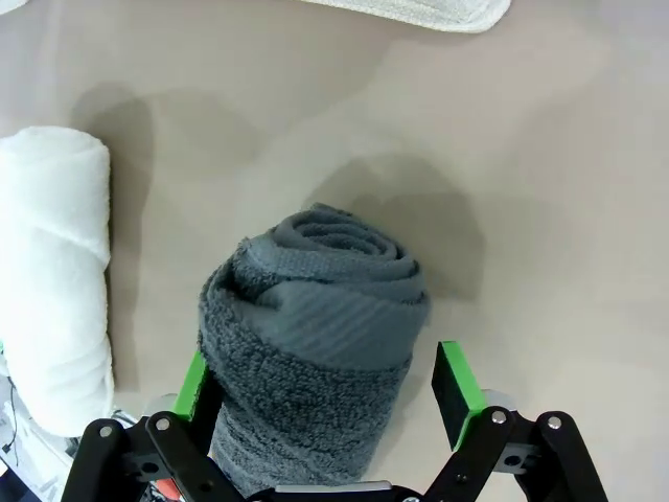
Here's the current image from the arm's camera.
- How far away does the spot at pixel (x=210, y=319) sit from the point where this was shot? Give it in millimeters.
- 107 millimetres
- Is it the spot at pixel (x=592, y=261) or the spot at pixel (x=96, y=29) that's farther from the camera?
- The spot at pixel (x=96, y=29)
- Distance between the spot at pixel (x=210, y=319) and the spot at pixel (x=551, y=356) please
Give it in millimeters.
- 149 millimetres
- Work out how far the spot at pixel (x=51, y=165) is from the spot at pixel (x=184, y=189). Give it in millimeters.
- 72 millimetres
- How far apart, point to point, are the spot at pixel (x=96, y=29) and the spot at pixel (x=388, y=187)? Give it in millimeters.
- 200 millimetres
